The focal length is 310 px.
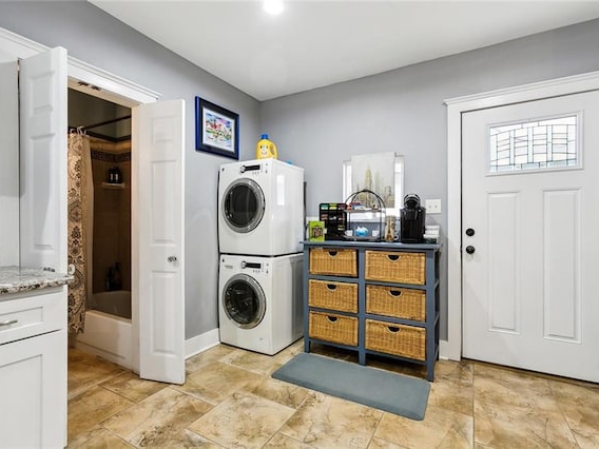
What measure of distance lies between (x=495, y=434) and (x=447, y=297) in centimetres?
114

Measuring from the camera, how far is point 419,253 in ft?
7.59

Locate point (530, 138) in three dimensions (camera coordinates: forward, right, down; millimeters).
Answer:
(2441, 1772, -660)

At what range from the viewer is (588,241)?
7.43 ft

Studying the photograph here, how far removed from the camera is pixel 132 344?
7.78 ft

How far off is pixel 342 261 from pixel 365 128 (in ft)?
4.46

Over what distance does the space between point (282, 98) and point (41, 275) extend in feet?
9.47

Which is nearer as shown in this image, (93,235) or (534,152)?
(534,152)

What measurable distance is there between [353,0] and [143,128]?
1695 mm

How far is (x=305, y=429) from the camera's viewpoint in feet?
5.63

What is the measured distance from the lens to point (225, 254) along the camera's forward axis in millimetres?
2961

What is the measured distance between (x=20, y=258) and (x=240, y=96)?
2491 mm

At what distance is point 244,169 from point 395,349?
1.96 meters

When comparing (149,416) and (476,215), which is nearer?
(149,416)

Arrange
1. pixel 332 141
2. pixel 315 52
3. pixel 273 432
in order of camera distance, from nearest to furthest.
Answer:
pixel 273 432, pixel 315 52, pixel 332 141

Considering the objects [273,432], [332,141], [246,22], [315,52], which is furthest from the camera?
[332,141]

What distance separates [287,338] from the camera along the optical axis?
289 centimetres

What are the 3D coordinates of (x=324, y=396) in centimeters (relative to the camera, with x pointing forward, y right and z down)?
(205, 16, 114)

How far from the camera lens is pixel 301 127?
11.1 ft

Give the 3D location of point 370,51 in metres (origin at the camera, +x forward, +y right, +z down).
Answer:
(2.61, 0.59, -1.45)

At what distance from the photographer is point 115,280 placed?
11.7ft

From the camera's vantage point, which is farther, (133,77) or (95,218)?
(95,218)

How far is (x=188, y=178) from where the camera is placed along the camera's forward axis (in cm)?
270
